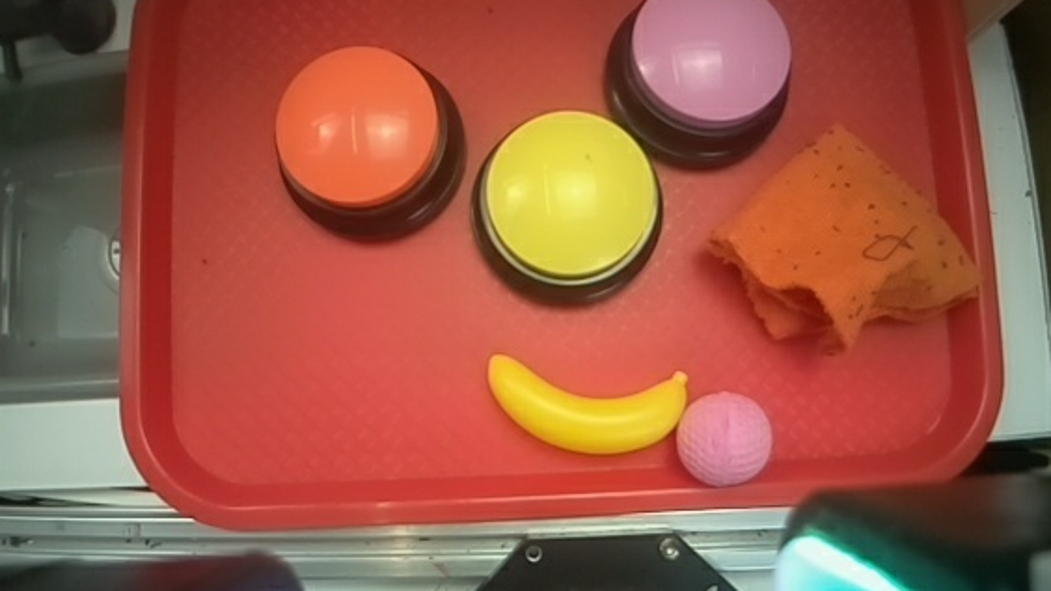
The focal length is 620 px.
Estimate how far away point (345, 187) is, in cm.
25.7
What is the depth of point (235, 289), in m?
0.28
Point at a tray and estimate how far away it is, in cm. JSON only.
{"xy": [211, 455], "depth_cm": 28.0}
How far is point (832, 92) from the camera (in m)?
0.30
